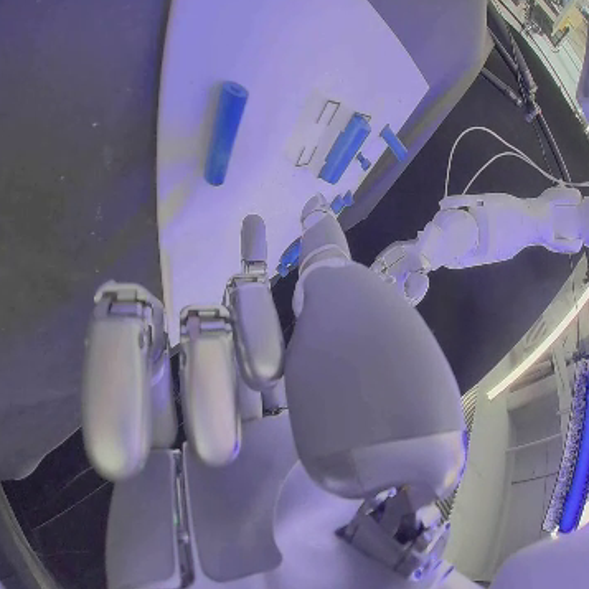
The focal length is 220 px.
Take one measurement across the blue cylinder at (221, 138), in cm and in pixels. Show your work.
Actual size ≈ 4.9 cm
Edges: (209, 182), (237, 82)
Size in the image = √((237 − 209)² + (182 − 82)²) = 104 px
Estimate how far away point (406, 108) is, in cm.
27.3
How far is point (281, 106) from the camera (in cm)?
13.2
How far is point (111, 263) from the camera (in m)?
0.121
